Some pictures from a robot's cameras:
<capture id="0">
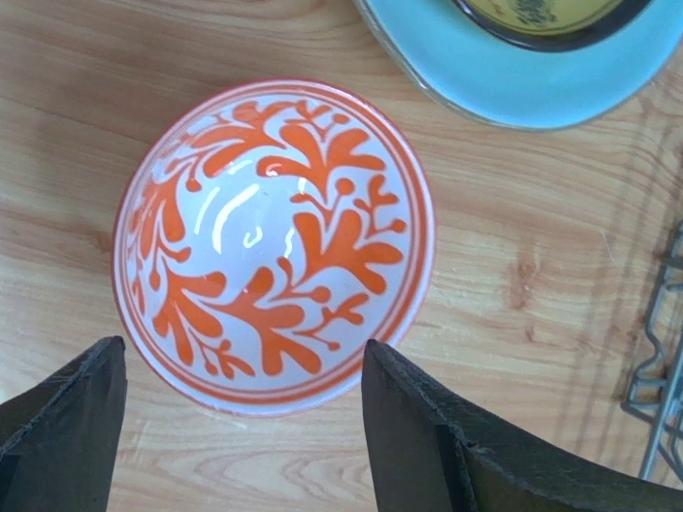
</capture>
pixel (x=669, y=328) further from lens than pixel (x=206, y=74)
yep
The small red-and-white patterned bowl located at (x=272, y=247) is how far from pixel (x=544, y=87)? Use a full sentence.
The direct distance between pixel (x=544, y=87) and the small red-and-white patterned bowl located at (x=272, y=247) works out to 12.6 centimeters.
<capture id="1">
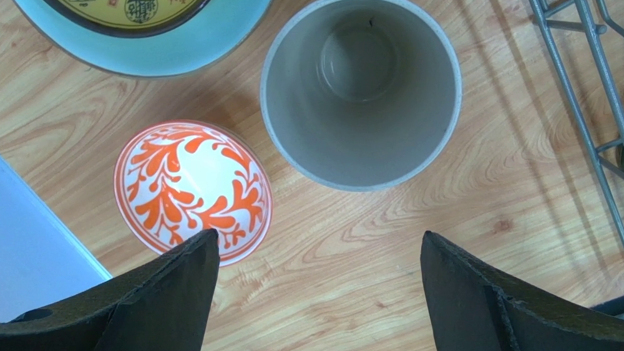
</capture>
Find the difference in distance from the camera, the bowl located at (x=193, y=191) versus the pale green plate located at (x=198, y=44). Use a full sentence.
Compared with the pale green plate located at (x=198, y=44), the bowl located at (x=193, y=191) is farther from the lens by 7.0 centimeters.
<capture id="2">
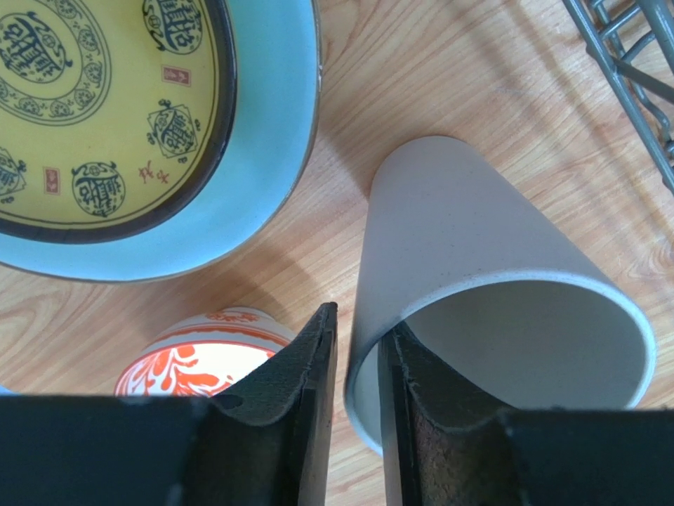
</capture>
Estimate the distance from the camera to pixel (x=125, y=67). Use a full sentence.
Pixel (x=125, y=67) has a depth from the camera of 17.3 centimeters.
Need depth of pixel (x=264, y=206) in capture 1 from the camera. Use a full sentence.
From the lens, pixel (x=264, y=206) in capture 1 is about 29.3 centimeters away.
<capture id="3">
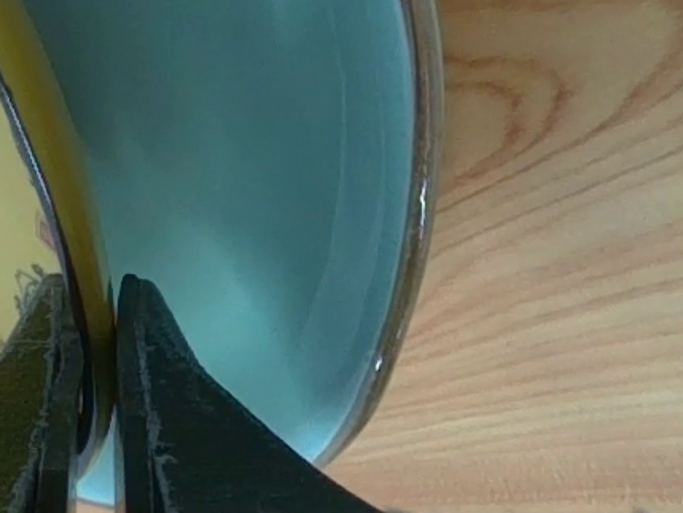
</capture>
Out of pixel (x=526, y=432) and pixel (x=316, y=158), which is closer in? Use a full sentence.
Between pixel (x=316, y=158) and pixel (x=526, y=432), the nearer to the camera turns out to be pixel (x=316, y=158).
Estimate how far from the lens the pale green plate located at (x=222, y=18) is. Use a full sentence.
The pale green plate located at (x=222, y=18) appears at a camera distance of 13.0 centimeters.
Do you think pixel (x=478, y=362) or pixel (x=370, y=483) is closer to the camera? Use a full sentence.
Of pixel (x=478, y=362) and pixel (x=370, y=483), the one in front from the camera's view is pixel (x=478, y=362).
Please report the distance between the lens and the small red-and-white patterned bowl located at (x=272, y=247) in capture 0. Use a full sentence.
By my estimate, the small red-and-white patterned bowl located at (x=272, y=247) in capture 0 is 25.8 centimeters from the camera.
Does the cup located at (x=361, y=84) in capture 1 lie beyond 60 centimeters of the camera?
nope
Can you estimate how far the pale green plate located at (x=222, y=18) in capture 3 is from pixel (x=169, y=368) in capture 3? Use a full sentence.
The distance of pixel (x=169, y=368) in capture 3 from the pale green plate located at (x=222, y=18) in capture 3 is about 4.8 centimeters.
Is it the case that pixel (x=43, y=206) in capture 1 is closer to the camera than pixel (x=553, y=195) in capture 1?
nope
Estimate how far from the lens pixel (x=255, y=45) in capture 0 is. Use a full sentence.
The distance from the camera to pixel (x=255, y=45) in capture 0 is 25.1 centimeters.
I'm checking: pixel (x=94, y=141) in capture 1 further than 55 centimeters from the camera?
nope
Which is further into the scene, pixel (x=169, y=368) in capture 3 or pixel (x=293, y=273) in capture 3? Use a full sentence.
Of pixel (x=169, y=368) in capture 3 and pixel (x=293, y=273) in capture 3, the one with the larger depth is pixel (x=293, y=273) in capture 3.
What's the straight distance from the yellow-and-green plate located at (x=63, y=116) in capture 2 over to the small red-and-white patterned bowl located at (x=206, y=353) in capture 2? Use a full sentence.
As the crow flies, the yellow-and-green plate located at (x=63, y=116) in capture 2 to the small red-and-white patterned bowl located at (x=206, y=353) in capture 2 is 11.6 centimeters.
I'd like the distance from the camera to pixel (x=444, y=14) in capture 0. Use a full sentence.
From the lens, pixel (x=444, y=14) in capture 0 is about 23.9 centimeters away.
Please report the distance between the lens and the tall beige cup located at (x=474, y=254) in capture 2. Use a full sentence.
The camera sees the tall beige cup located at (x=474, y=254) in capture 2 at a depth of 12.4 centimeters.
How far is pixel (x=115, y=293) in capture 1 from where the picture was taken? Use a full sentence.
The distance between the camera and pixel (x=115, y=293) in capture 1 comes out to 8.6 centimeters.
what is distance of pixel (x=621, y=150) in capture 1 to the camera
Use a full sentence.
Pixel (x=621, y=150) in capture 1 is at a depth of 29.7 centimeters.
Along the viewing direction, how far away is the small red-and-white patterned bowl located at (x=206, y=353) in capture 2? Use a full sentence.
The photo places the small red-and-white patterned bowl located at (x=206, y=353) in capture 2 at a depth of 21.7 centimeters.
